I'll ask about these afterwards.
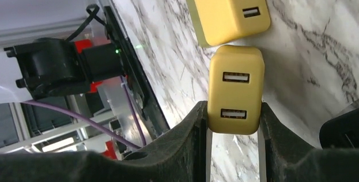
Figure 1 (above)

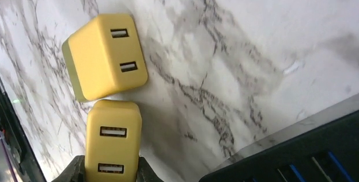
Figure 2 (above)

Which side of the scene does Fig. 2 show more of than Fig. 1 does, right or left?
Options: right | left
right
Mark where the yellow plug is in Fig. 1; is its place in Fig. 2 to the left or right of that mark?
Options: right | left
left
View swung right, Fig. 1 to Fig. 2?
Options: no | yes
yes
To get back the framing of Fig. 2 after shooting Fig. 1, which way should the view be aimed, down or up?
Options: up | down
up
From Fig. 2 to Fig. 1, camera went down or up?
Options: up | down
down
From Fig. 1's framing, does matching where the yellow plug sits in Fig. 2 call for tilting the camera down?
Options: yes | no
no
